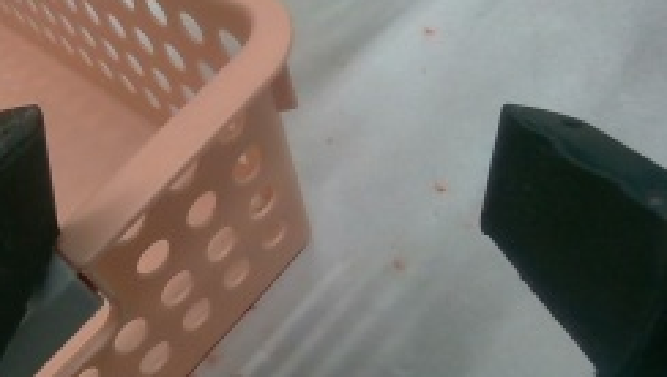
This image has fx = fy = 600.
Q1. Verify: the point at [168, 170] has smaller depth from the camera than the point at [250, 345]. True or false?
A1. True.

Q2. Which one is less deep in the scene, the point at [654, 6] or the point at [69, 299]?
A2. The point at [69, 299].

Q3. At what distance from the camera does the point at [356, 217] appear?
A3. 0.187 metres.

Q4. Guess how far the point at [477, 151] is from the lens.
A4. 0.195 metres.

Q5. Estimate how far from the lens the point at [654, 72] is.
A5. 0.203 metres.

